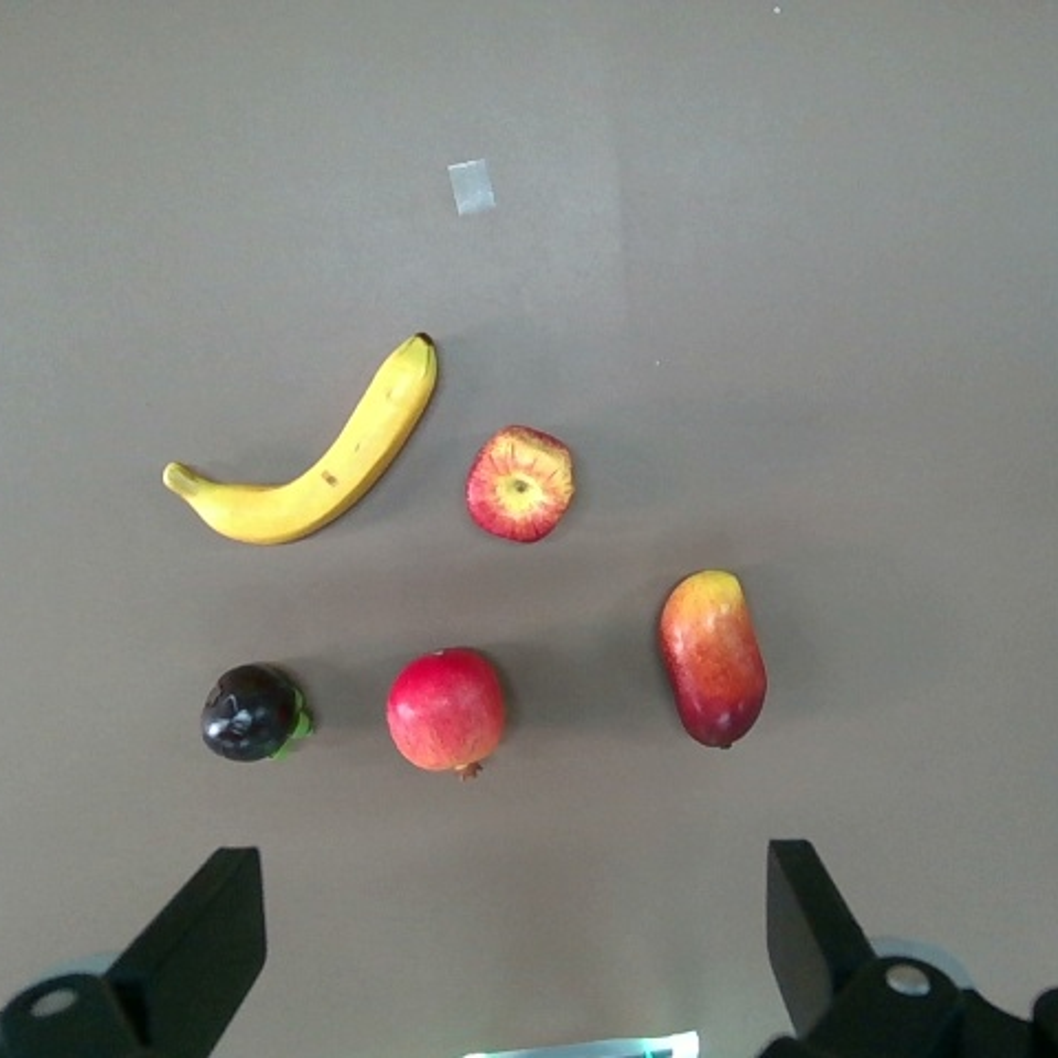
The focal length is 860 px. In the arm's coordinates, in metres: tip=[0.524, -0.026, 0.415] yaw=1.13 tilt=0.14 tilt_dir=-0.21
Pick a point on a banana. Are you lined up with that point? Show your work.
Banana: at (287, 512)
Where the gripper would land: (538, 510)
Offset right in the picture: about -0.159 m
Offset up in the picture: about -0.002 m
Picture right, in the arm's axes = (cos(yaw), sin(yaw)) = (cos(1.13), sin(1.13)) = (0.427, 0.904)
Picture up, in the arm's axes = (-sin(yaw), cos(yaw)) = (-0.904, 0.427)
Move = offset right * picture right + offset up * picture up = -0.159 * (0.427, 0.904) + (-0.002) * (-0.904, 0.427) = (-0.066, -0.145) m
New position = tip + move = (0.524, -0.026) + (-0.066, -0.145) = (0.458, -0.171) m
Length of the move = sqrt((-0.066)^2 + (-0.145)^2) = 0.159 m
Lined up (within 0.02 m)? 0.159 >= 0.02, so no
